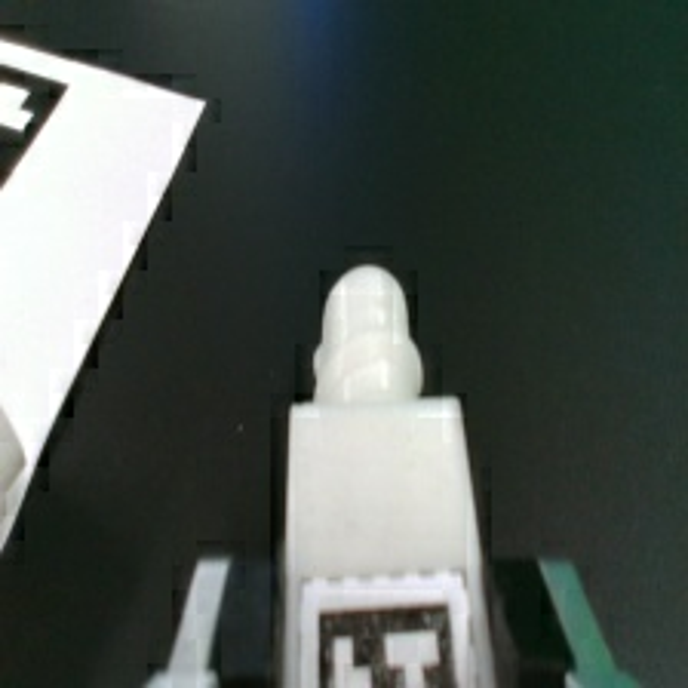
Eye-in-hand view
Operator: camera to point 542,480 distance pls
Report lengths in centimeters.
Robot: approx. 11.5 cm
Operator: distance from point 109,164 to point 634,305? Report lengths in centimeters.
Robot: approx. 16.1 cm
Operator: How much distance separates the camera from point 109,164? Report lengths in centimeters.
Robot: approx. 15.6 cm
